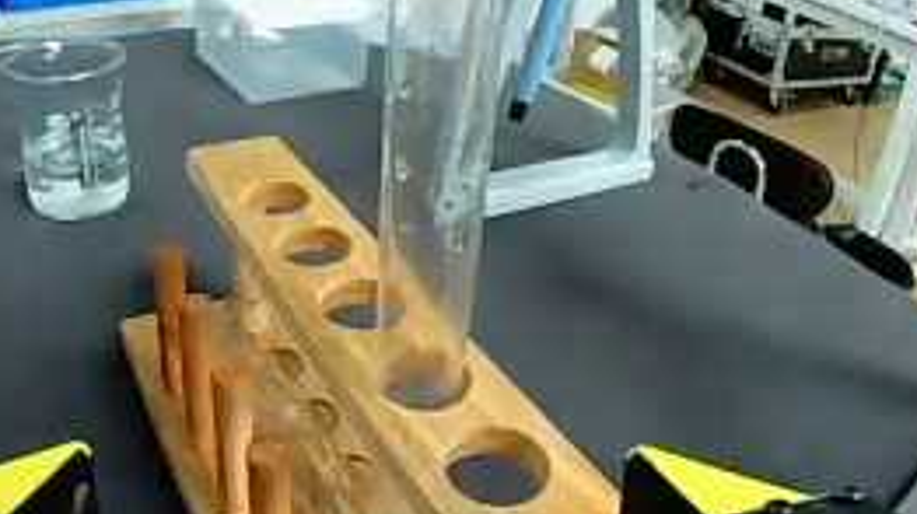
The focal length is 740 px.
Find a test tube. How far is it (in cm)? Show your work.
Location: (446, 50)
Edges: (381, 88), (500, 93)
Span in the image = sqrt((500 - 381)^2 + (93 - 88)^2) = 119 px
Physical span: about 2.1 cm
Distance = focal length * physical span / span in the image = 740 * 2.1 / 119 = 13.1 cm
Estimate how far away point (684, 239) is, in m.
0.389
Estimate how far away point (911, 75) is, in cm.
136.4
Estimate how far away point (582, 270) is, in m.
0.360
